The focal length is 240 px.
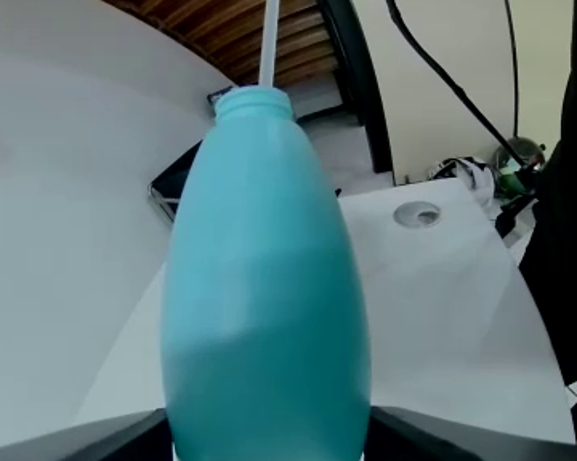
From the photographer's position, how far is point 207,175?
0.231 ft

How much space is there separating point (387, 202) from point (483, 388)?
0.969ft

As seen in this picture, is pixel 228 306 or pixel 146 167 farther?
pixel 146 167

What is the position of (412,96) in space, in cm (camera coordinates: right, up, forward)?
(74.0, 83.3, 136.9)

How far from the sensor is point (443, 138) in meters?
1.454

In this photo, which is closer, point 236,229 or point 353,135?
point 236,229

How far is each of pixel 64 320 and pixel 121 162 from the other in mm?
886

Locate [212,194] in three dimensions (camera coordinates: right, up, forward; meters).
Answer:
(-0.021, 0.010, 0.066)

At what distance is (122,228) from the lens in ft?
3.669

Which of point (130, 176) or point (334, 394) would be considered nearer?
point (334, 394)

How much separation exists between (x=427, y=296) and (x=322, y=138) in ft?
11.141

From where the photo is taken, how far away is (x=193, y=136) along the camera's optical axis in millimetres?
1856

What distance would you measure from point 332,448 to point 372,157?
7.311 feet

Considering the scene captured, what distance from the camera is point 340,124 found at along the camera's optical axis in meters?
3.645

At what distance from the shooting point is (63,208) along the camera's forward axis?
2.758 ft

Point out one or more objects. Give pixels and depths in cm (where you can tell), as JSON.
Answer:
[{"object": "thin white dip tube", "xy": [268, 28]}, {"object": "teal spray bottle", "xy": [268, 308], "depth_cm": 5.5}]

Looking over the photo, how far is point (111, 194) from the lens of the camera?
1.099 meters

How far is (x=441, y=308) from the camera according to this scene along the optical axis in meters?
0.214
